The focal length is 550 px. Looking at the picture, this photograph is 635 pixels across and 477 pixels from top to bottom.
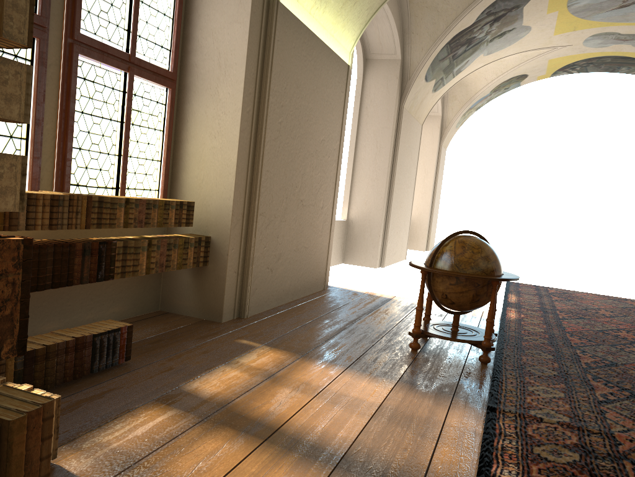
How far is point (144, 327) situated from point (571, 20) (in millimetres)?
14815

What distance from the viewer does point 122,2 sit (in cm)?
564

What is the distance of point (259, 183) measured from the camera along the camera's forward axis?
6947 mm

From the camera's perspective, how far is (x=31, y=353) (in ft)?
12.6

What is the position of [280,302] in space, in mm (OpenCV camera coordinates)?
(-546, 787, 8132)

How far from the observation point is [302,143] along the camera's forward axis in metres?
8.10

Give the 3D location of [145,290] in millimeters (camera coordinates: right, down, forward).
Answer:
(-2087, 495, 6668)

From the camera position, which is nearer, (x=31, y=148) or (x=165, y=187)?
(x=31, y=148)

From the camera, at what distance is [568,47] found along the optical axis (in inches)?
703

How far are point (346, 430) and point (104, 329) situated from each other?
2171 millimetres

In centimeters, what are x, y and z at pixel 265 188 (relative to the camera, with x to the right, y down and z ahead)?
(-68, -79, 712)

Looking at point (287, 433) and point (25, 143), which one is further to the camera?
point (25, 143)

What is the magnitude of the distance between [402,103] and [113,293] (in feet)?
32.9

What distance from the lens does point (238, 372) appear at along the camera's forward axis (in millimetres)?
4954

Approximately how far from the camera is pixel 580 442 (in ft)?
13.6

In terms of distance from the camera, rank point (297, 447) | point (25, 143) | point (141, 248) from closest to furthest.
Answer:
point (297, 447) < point (25, 143) < point (141, 248)

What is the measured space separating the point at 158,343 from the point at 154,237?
111 cm

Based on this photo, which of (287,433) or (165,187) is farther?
(165,187)

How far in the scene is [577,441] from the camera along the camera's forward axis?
4.14m

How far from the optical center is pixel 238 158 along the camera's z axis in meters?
6.54

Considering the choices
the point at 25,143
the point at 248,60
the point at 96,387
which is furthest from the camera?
the point at 248,60

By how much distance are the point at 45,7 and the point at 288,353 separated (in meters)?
3.88

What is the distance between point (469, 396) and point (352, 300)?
4.26 metres
